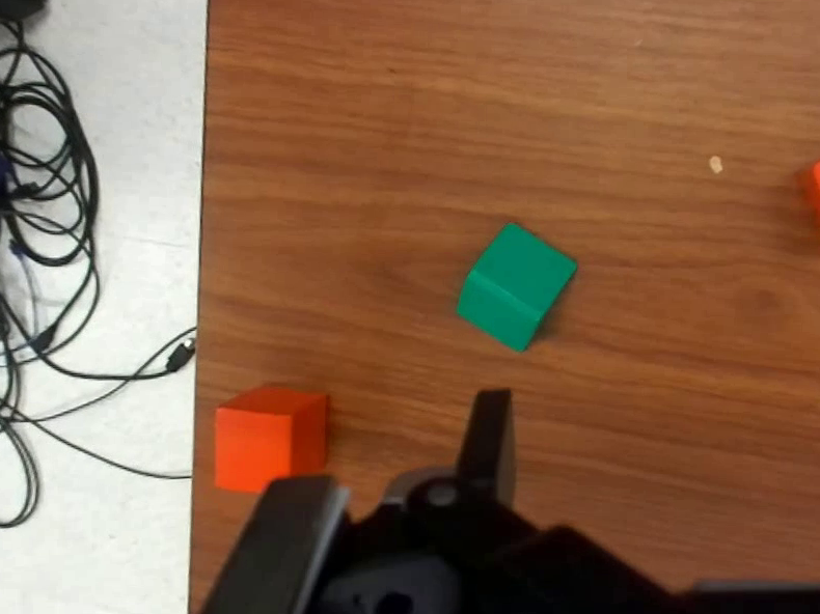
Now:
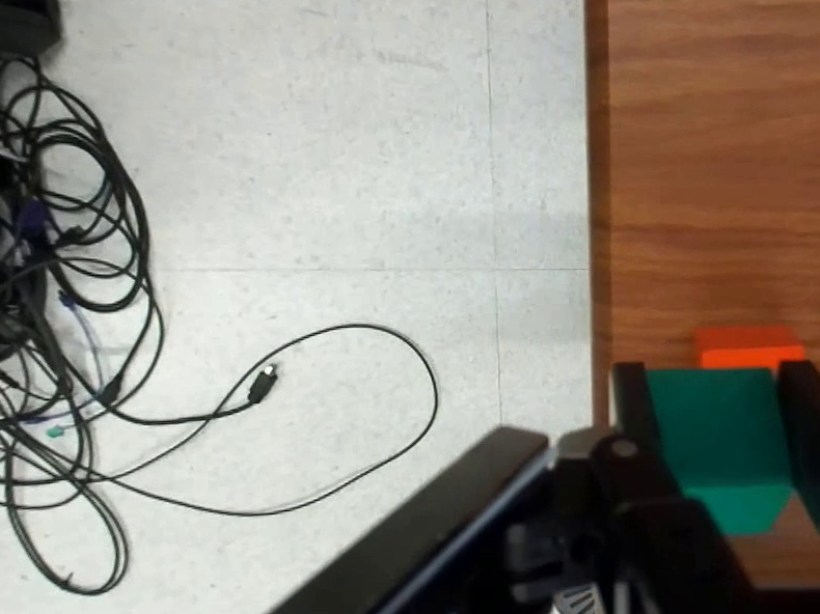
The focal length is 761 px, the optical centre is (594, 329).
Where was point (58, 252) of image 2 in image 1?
[14, 204]
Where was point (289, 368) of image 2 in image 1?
hidden
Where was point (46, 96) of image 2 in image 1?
[23, 59]
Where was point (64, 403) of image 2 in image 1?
[0, 345]
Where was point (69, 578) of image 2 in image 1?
out of view
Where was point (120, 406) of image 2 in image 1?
[51, 354]
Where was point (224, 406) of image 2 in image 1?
[144, 370]
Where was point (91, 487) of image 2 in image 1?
[14, 427]
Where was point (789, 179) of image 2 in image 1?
[336, 278]
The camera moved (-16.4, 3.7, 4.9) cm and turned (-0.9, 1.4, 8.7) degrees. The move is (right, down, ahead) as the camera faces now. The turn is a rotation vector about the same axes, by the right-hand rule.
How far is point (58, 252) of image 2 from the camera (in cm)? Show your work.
Same point in image 1: (14, 204)
Lens distortion: small
With the camera's turn undone = (14, 204) rotated by (0.9, -1.4, -8.7) degrees = (-31, 282)
Shift in x = -31 − 58 = -89 px
Pixels from centre = -31 − 594 = -625 px
Depth = (focal length × move right − pixels from centre × move ahead) ÷ shift = (761 × (-16.4) − (-625) × 4.9) ÷ (-89) = (-12480.4 − (-3062.5)) ÷ (-89) = -9417.9 ÷ (-89) = 105.8 cm
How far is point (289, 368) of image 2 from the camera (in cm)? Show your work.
Same point in image 1: hidden, so can't triangulate
Depth ≈ 108.3 cm
